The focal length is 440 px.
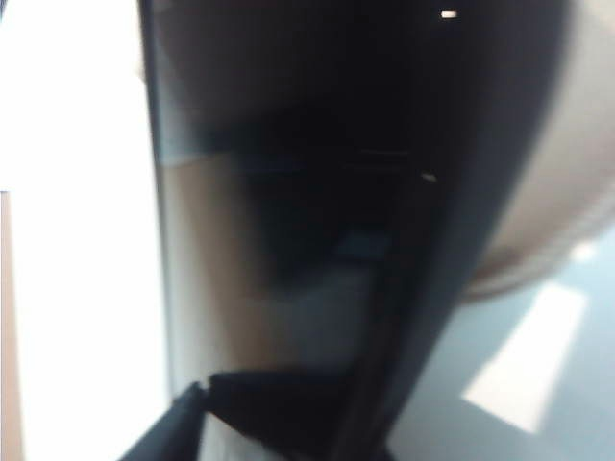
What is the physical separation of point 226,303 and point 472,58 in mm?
120

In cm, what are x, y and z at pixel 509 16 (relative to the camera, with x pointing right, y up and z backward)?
(4.6, 4.9, -10.2)

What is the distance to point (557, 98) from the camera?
94 millimetres

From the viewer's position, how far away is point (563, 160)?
0.091 m

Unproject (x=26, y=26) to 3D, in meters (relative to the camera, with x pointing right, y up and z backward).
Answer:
(-0.245, 0.173, -0.372)

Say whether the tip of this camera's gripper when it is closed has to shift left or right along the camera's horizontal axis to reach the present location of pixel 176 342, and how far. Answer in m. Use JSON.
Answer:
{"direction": "left", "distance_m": 0.051}

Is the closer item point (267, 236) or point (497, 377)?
point (497, 377)

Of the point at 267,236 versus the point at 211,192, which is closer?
the point at 267,236

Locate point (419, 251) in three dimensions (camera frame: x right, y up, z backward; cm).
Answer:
(2.9, -0.6, -12.1)

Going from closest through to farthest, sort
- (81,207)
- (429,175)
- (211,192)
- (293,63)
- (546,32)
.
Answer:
(546,32) < (429,175) < (293,63) < (211,192) < (81,207)

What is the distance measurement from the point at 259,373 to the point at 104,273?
0.133 m

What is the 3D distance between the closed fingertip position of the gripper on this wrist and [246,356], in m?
0.069

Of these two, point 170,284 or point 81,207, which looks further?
point 81,207

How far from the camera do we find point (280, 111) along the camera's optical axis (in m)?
0.149

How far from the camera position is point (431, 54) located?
115 mm

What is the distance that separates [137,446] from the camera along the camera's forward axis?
0.079 metres

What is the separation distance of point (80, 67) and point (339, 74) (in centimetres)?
22.3

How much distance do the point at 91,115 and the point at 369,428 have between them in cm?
25.5

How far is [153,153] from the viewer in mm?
214

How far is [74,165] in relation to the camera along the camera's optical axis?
0.921 ft

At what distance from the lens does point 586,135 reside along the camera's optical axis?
88 millimetres

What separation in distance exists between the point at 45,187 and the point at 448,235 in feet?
1.003

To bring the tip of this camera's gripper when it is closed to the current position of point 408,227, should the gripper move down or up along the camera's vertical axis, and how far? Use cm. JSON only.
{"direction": "up", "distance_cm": 3.8}

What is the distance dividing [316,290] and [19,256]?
31.8cm

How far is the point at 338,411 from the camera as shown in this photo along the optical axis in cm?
13.6

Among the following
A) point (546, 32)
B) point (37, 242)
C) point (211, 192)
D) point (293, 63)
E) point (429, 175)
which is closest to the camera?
point (546, 32)

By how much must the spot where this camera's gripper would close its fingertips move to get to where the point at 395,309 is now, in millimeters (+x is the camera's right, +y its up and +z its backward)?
(32, 14, -29)
